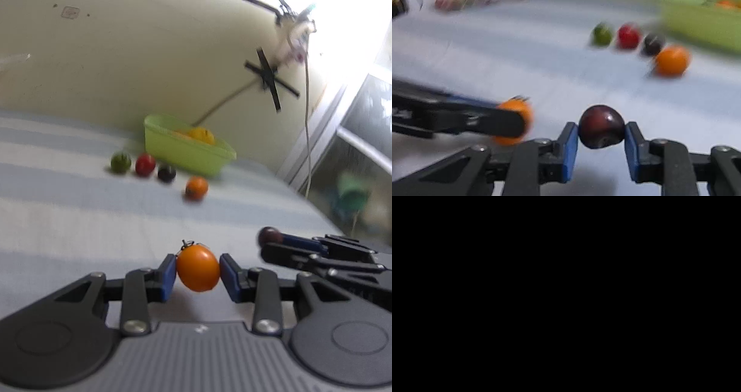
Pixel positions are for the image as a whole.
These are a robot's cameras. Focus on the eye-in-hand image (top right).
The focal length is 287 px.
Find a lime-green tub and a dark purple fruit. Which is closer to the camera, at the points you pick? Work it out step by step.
Lime-green tub: at (721, 28), depth ≈ 30.9 cm
Dark purple fruit: at (601, 130), depth ≈ 13.7 cm
Compare the depths: 13.7 < 30.9
Answer: dark purple fruit
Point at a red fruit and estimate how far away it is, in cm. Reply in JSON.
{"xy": [628, 35], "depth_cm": 33.1}
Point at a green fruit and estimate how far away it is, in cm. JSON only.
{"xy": [601, 34], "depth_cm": 34.8}
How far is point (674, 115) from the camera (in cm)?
22.5
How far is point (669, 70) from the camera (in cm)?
27.4
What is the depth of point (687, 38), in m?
0.368
